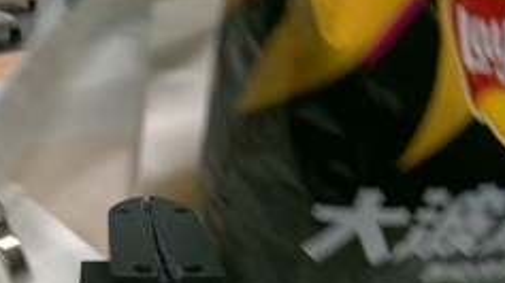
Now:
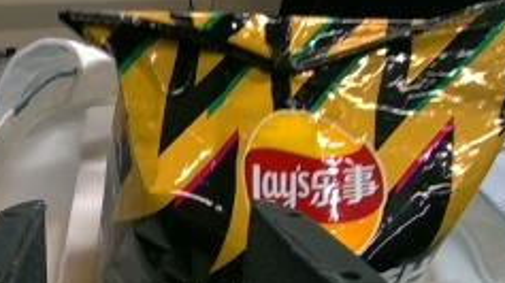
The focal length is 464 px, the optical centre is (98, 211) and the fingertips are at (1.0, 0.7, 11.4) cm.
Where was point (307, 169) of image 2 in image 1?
out of view
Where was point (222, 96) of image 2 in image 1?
out of view
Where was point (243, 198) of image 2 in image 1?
[451, 56]
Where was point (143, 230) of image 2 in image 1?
[304, 113]
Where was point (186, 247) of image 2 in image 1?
[362, 134]
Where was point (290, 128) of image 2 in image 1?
out of view
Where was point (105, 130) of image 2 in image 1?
[183, 27]
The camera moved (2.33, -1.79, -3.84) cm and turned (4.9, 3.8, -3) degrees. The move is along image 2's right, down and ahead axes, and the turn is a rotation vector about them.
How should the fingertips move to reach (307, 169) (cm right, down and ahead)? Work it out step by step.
Same point in image 1: out of view, so can't triangulate
Depth ≈ 15.9 cm
Right of the camera = (x − centre x) × depth / focal length = (307 − 98) × 15.9 / 464 = 7.2 cm
Down from the camera = (y − centre y) × depth / focal length = (169 − 211) × 15.9 / 464 = -1.4 cm
From the fingertips = (right, down, depth) − fingertips = (7.2, -1.4, 15.9) − (1.0, 0.7, 11.4) = (6.2, -2.1, 4.5) cm
Would the fingertips close on that exact spot? no
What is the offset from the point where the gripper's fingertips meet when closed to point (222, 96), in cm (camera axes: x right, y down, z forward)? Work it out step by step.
Same point in image 1: out of view, so can't triangulate
Depth ≈ 15.3 cm
Right of the camera = (x − centre x) × depth / focal length = (222 − 98) × 15.3 / 464 = 4.1 cm
Down from the camera = (y − centre y) × depth / focal length = (96 − 211) × 15.3 / 464 = -3.8 cm
From the fingertips = (right, down, depth) − fingertips = (4.1, -3.8, 15.3) − (1.0, 0.7, 11.4) = (3.1, -4.5, 3.9) cm
Would the fingertips close on that exact spot? no
